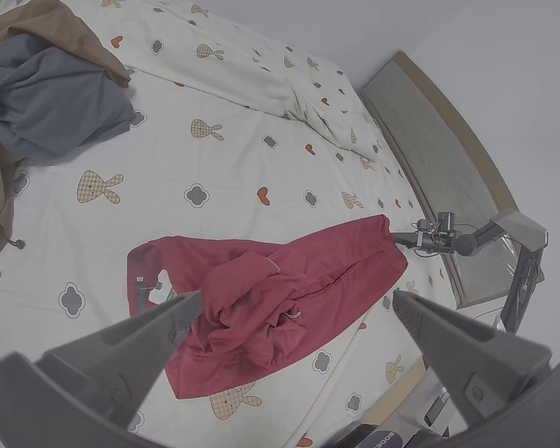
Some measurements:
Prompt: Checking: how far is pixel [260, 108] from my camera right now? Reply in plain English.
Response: The distance between the lens and pixel [260, 108] is 558 millimetres.

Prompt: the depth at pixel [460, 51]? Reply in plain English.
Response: In camera coordinates, pixel [460, 51] has a depth of 673 millimetres.

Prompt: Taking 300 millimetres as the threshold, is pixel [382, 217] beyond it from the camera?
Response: yes

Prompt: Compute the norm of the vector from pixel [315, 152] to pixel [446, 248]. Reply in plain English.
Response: Measured point to point, pixel [315, 152] and pixel [446, 248] are 492 millimetres apart.

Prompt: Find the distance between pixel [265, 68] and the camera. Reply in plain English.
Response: From the viewpoint of this photo, pixel [265, 68] is 517 millimetres away.

